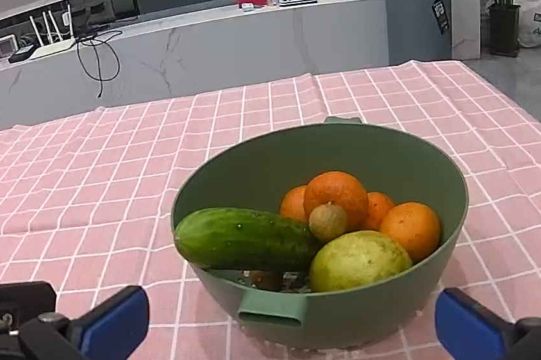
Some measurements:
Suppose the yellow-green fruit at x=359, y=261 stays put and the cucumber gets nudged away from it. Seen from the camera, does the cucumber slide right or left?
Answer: left
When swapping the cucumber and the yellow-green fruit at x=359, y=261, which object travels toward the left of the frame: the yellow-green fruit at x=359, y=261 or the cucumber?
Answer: the yellow-green fruit
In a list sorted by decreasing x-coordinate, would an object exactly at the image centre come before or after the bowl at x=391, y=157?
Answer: after
